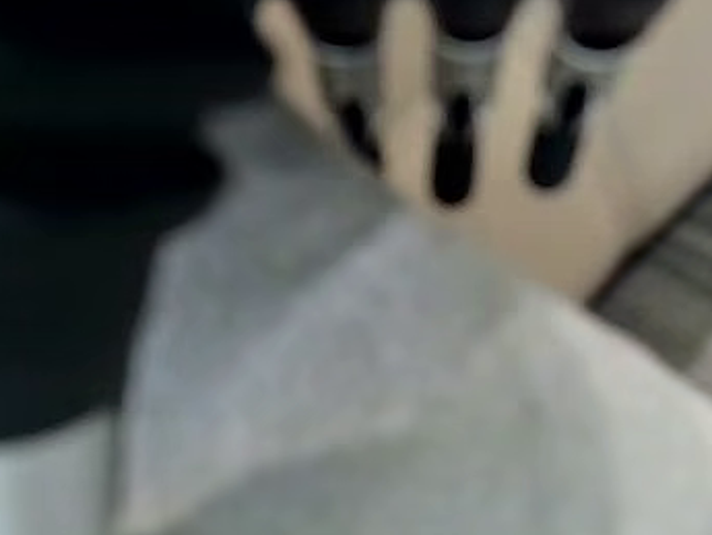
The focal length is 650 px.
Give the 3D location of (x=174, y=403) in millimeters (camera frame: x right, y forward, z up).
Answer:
(-29, 106, -22)

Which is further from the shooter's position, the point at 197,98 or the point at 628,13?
the point at 628,13

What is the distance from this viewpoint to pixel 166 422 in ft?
0.344

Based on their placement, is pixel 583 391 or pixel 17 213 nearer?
pixel 17 213

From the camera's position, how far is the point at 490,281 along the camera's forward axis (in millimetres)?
135

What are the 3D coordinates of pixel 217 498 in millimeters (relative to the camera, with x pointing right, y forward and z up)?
(-21, 102, -36)

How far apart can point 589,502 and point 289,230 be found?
7.7 centimetres

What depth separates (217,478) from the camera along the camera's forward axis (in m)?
0.103

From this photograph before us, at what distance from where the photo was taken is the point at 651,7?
8.7 cm

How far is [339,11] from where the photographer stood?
106mm

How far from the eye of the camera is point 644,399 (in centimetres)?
13.6

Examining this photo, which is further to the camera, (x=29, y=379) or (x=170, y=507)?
(x=170, y=507)

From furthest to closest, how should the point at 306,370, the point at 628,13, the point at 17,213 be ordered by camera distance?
the point at 306,370, the point at 628,13, the point at 17,213

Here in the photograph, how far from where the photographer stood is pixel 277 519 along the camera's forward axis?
0.102m

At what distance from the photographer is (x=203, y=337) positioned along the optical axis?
0.366ft

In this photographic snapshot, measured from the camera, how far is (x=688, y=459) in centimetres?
13.4

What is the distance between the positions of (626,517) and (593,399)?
0.024 m

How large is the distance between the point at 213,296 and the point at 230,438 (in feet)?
0.081

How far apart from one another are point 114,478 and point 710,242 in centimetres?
44.7

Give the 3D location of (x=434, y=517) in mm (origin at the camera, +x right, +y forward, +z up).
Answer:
(13, 109, -43)

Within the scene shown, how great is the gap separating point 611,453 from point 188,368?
8.3cm

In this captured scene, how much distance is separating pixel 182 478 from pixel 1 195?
63 millimetres

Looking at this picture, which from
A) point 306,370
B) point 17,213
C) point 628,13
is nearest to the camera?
point 17,213
